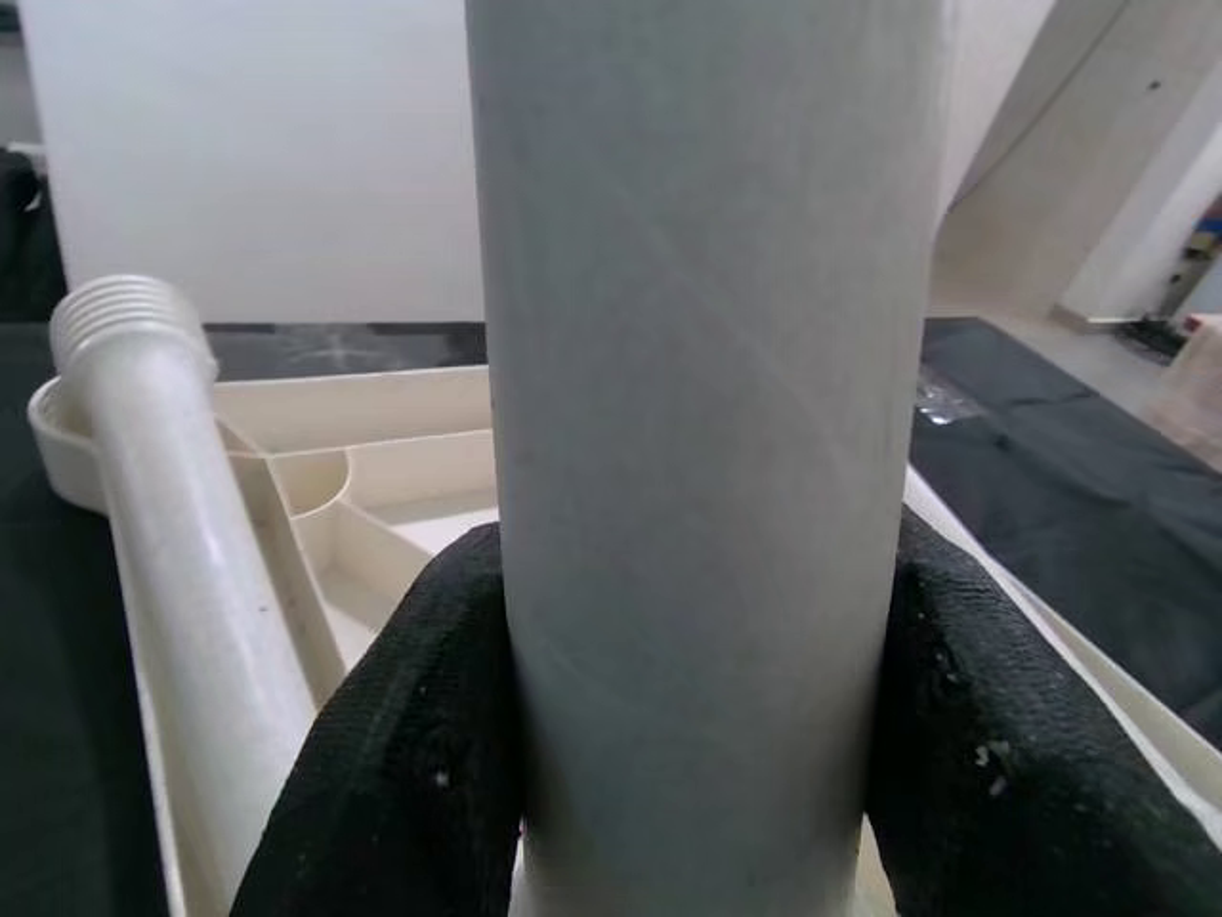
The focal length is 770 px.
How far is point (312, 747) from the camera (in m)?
0.062
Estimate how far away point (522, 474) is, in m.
0.065
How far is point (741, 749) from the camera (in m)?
0.064
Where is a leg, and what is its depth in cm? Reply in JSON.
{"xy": [709, 438], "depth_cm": 5.7}
